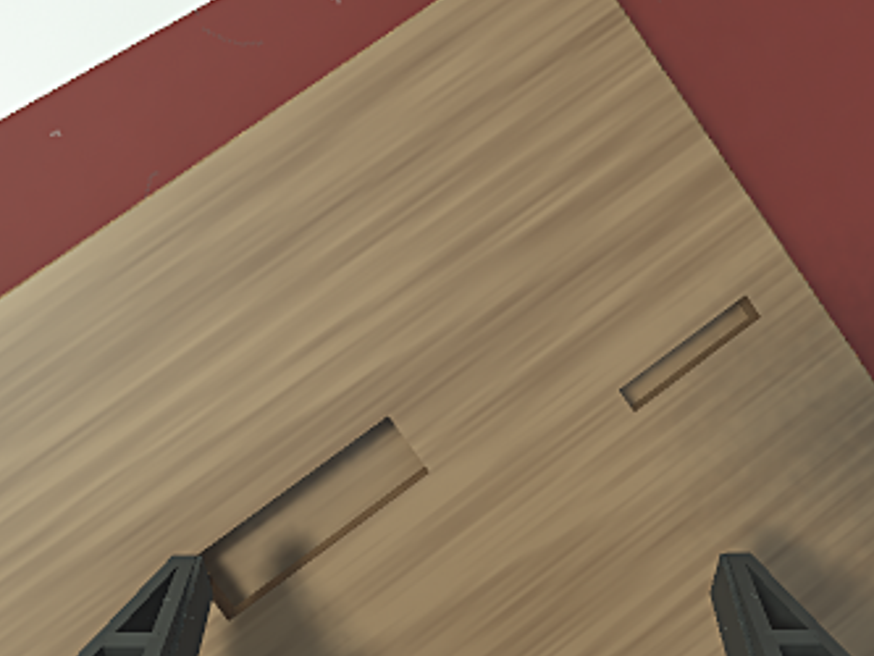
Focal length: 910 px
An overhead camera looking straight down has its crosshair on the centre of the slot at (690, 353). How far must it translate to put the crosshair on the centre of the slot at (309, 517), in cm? ~7.5 cm.
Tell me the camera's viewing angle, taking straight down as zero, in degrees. ~6°.
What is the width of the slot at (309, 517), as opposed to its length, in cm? ~1.3 cm.
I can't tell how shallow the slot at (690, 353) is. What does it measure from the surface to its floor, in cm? ~0.6 cm.
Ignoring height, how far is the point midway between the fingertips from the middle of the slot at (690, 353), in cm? ~5.6 cm.
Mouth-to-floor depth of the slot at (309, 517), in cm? ~0.8 cm.
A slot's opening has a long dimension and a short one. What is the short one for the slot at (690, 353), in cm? ~0.5 cm.
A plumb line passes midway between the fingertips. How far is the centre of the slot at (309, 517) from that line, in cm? ~2.5 cm.
